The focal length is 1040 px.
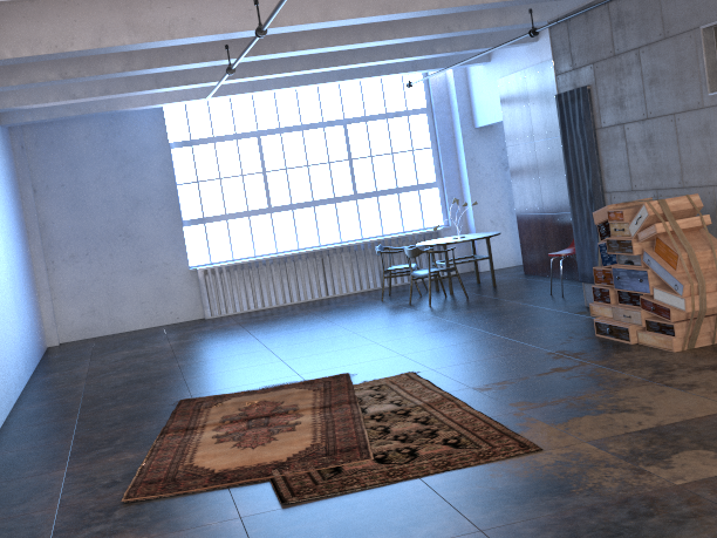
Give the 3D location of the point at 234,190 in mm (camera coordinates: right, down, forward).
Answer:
(-2104, -1336, 17669)

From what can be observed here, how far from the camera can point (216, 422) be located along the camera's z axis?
8.68 m

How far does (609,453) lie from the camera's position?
622 centimetres

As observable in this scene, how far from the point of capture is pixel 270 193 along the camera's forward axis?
17.8 meters

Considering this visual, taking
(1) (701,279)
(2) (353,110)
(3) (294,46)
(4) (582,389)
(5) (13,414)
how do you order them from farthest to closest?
1. (2) (353,110)
2. (3) (294,46)
3. (5) (13,414)
4. (1) (701,279)
5. (4) (582,389)

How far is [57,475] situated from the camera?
782 centimetres

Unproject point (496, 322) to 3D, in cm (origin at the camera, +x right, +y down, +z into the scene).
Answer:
(160, 63, 1204)

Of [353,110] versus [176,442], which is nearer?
[176,442]

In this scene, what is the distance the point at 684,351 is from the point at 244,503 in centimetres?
435

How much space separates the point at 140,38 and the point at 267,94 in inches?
309

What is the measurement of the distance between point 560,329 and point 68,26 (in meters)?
5.77

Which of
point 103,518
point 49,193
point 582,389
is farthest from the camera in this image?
point 49,193

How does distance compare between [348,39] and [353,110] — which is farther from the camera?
[353,110]

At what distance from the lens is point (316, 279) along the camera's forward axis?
1773 cm

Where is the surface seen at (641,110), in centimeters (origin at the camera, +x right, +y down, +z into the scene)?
(280, -156, 1025)

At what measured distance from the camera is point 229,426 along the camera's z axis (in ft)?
27.8

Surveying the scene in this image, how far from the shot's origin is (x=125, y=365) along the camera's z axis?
43.5 feet

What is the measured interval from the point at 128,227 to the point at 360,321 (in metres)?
5.18

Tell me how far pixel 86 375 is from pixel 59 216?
487cm

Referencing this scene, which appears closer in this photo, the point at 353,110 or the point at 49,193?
the point at 49,193

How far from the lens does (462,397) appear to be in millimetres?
8347

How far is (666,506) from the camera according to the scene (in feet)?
16.9

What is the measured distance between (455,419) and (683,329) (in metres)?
2.48
